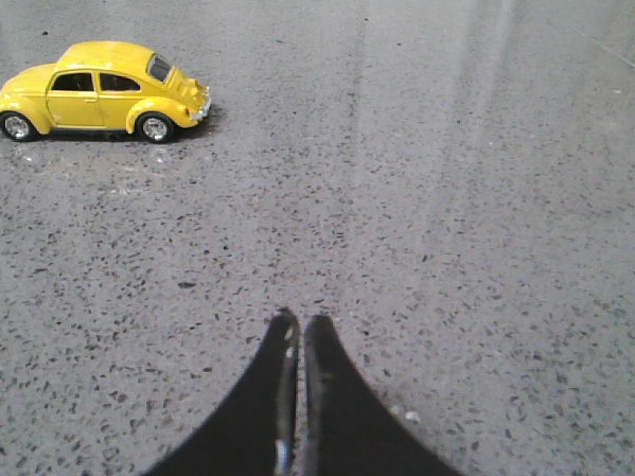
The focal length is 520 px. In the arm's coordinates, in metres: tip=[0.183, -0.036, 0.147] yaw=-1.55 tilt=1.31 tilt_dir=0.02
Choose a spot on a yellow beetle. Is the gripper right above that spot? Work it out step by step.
Yellow beetle: pixel (108, 86)
Where the gripper would land: (306, 449)
Offset right in the picture ≈ -0.092 m
Offset up in the picture ≈ 0.169 m
Picture right, in the arm's axes = (cos(yaw), sin(yaw)) = (cos(-1.55), sin(-1.55)) = (0.021, -1.000)
Picture up, in the arm's axes = (-sin(yaw), cos(yaw)) = (1.000, 0.021)
Move = offset right × picture right + offset up × picture up = -0.092 × (0.021, -1.000) + 0.169 × (1.000, 0.021) = (0.167, 0.096) m
Target = tip + move = (0.183, -0.036) + (0.167, 0.096) = (0.350, 0.060) m
Length of the move = √(0.167² + 0.096²) = 0.193 m
Lined up (within 0.02 m)? 0.193 ≥ 0.02, so no
